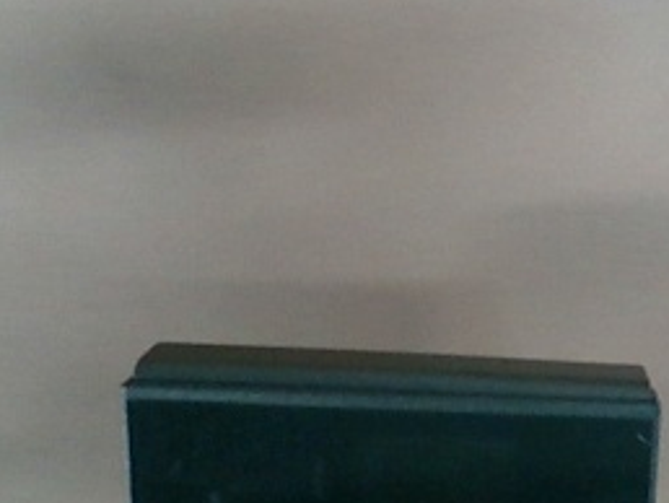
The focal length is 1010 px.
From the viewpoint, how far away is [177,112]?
211 millimetres

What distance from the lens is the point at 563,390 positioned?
0.426ft

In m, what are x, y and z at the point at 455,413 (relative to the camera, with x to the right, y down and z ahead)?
(0.016, 0.021, 0.130)

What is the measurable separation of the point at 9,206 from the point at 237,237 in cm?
4.9

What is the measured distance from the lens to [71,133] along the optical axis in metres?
0.22

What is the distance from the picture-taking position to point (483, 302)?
21.6 centimetres

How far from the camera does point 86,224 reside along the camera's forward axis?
0.730 ft

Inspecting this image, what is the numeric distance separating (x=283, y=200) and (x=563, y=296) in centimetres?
6.3

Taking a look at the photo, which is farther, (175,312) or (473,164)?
(175,312)

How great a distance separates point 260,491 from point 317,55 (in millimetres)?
99

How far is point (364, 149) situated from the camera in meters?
0.21

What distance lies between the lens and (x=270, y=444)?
0.438 ft

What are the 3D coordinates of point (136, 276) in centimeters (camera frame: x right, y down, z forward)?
(-4.2, 0.5, 22.5)

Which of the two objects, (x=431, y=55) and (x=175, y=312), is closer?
(x=431, y=55)

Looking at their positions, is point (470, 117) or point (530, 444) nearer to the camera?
point (530, 444)

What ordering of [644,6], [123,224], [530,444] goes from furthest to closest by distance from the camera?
[123,224]
[644,6]
[530,444]

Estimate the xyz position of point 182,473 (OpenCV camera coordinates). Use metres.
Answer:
(-0.020, 0.029, 0.136)

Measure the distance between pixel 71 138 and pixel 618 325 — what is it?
4.82 inches

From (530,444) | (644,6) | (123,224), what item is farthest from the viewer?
(123,224)

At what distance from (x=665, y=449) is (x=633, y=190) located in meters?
0.06

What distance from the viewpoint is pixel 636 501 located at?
129 millimetres

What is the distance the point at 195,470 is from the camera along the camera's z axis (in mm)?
136

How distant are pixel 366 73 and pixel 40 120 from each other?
0.07 meters
